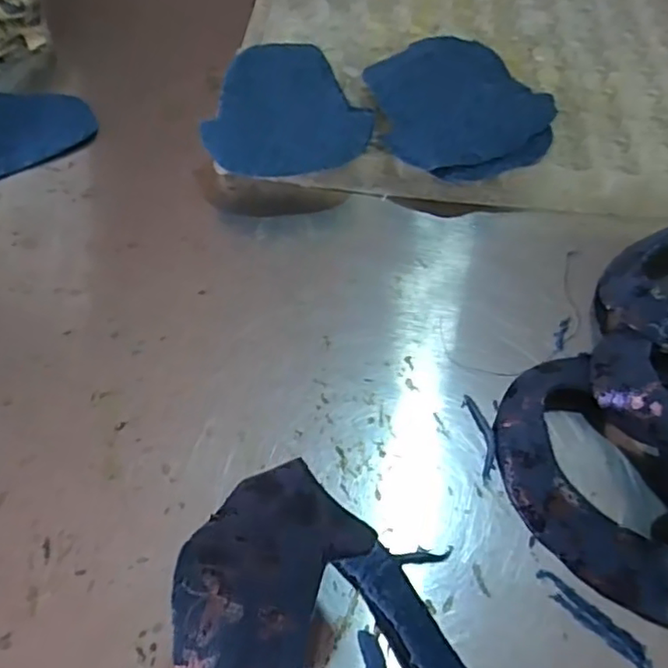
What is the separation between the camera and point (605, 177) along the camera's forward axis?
474mm

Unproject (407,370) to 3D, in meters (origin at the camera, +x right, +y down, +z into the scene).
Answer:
(0.048, 0.024, 0.404)

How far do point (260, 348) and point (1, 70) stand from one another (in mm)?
405

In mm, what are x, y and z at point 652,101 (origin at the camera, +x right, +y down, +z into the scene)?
(290, -212, 562)

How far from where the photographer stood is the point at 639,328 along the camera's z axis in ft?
1.31

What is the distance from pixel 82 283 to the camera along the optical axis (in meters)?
0.44

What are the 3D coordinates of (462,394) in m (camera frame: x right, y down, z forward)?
(0.082, 0.039, 0.394)

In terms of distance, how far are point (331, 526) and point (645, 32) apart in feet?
2.00

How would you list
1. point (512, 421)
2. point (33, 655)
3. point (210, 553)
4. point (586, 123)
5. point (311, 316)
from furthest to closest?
point (586, 123) > point (311, 316) > point (512, 421) > point (33, 655) > point (210, 553)

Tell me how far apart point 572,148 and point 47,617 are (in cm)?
49.4

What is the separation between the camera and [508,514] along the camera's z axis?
0.35m

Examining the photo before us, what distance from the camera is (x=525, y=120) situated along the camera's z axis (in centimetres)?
49.4

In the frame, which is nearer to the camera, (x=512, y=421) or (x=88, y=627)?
(x=88, y=627)

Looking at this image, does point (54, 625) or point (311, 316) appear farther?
point (311, 316)

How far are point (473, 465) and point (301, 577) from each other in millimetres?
169

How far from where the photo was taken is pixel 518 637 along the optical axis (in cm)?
31.9

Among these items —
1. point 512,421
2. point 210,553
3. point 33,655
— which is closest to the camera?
point 210,553

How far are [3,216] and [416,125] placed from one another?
33.0 cm

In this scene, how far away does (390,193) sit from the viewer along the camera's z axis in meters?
0.49

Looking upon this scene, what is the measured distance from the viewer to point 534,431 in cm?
36.2

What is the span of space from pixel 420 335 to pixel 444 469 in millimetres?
98

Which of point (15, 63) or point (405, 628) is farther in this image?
point (15, 63)

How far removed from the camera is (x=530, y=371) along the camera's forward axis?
402 millimetres
